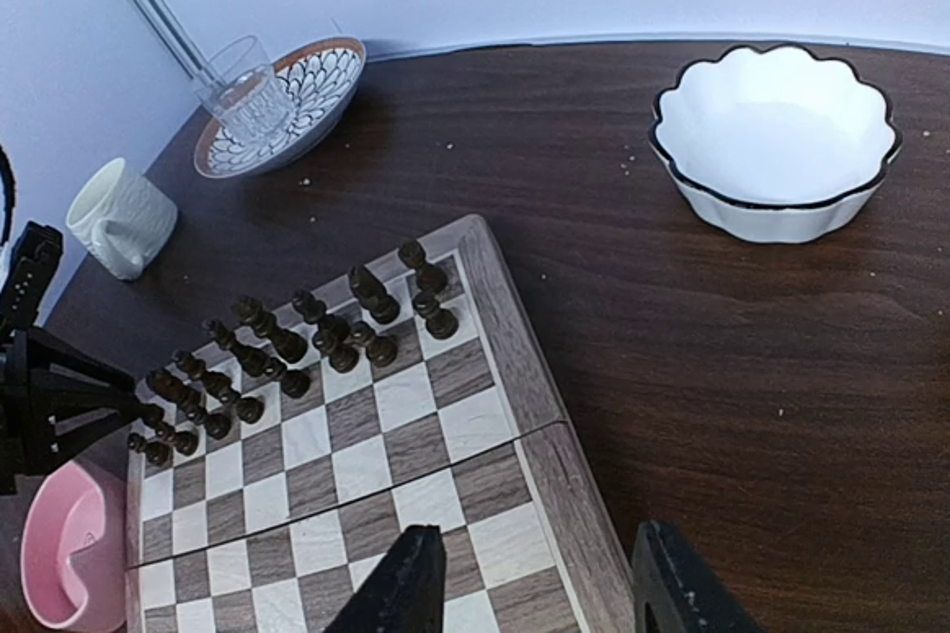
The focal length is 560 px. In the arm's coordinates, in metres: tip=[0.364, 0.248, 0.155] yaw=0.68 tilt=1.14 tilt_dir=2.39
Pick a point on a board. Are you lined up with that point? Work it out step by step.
Board: at (255, 532)
Spot straight below the gripper: (635, 595)
Error right in the image ≈ -0.188 m
Error up in the image ≈ 0.027 m
Image right, in the arm's axes = (cos(yaw), sin(yaw)) = (cos(0.68), sin(0.68)) = (0.778, 0.629)
Image up, in the arm's axes = (-sin(yaw), cos(yaw)) = (-0.629, 0.778)
Move = error right · image right + error up · image up = -0.188 · (0.778, 0.629) + 0.027 · (-0.629, 0.778) = (-0.163, -0.097) m
Target = tip + move = (0.364, 0.248) + (-0.163, -0.097) = (0.201, 0.151) m
Distance to move = √((-0.163)² + (-0.097)²) = 0.190 m
Lined up (within 0.02 m)? 0.190 ≥ 0.02, so no
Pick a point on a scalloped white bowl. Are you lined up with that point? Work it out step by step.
Scalloped white bowl: at (774, 141)
Spot straight below the gripper: (635, 595)
Error right in the image ≈ 0.114 m
Error up in the image ≈ 0.237 m
Image right, in the arm's axes = (cos(yaw), sin(yaw)) = (cos(0.68), sin(0.68)) = (0.778, 0.629)
Image up, in the arm's axes = (-sin(yaw), cos(yaw)) = (-0.629, 0.778)
Move = error right · image right + error up · image up = 0.114 · (0.778, 0.629) + 0.237 · (-0.629, 0.778) = (-0.060, 0.256) m
Target = tip + move = (0.364, 0.248) + (-0.060, 0.256) = (0.304, 0.504) m
Distance to move = √((-0.060)² + 0.256²) = 0.263 m
Lined up (within 0.02 m)? 0.263 ≥ 0.02, so no
